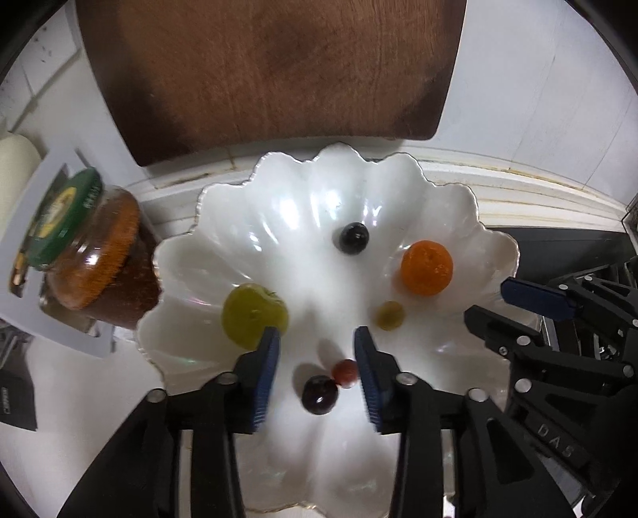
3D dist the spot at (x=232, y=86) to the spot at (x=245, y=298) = 0.149 m
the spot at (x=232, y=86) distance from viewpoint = 0.127 m
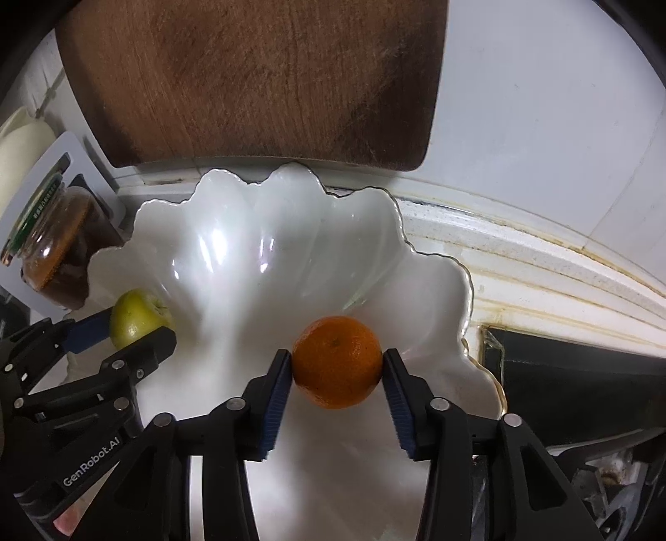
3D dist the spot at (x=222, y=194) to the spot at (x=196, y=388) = 0.142 m
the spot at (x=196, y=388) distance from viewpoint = 0.156 m
